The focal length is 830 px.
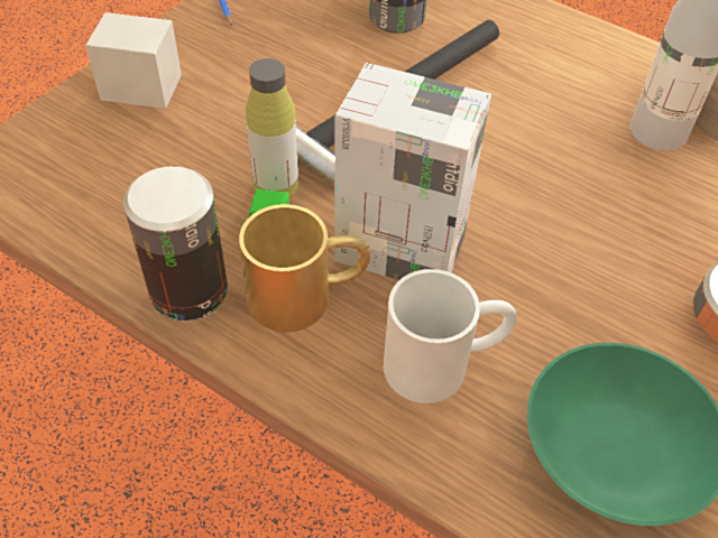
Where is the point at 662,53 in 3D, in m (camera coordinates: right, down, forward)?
(0.287, -0.204, 0.783)

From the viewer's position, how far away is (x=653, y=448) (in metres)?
0.633

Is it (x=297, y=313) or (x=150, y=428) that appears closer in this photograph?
(x=297, y=313)

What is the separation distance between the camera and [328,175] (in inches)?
31.01

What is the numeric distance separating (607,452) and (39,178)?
22.34 inches

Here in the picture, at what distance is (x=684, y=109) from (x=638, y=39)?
0.195 m

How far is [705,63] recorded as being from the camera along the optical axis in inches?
30.04

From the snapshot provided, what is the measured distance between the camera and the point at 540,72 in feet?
3.026

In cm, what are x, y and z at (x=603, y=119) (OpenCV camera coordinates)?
(25.7, -15.8, 87.6)

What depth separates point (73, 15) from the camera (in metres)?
1.972

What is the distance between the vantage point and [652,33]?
6.539ft

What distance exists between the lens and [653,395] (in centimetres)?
65.8

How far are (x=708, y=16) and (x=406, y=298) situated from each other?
377 mm

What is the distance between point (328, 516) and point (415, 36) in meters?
0.694

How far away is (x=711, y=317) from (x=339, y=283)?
312 mm

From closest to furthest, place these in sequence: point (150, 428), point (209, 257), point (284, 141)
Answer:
1. point (209, 257)
2. point (284, 141)
3. point (150, 428)

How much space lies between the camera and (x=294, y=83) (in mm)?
899

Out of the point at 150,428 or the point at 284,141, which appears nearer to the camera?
the point at 284,141

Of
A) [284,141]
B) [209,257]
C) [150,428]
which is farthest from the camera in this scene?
[150,428]

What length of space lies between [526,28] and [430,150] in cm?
44.0

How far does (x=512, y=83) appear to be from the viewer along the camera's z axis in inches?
35.78

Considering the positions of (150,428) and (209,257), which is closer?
(209,257)

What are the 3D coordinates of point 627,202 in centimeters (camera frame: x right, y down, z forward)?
(25.9, -6.4, 80.1)
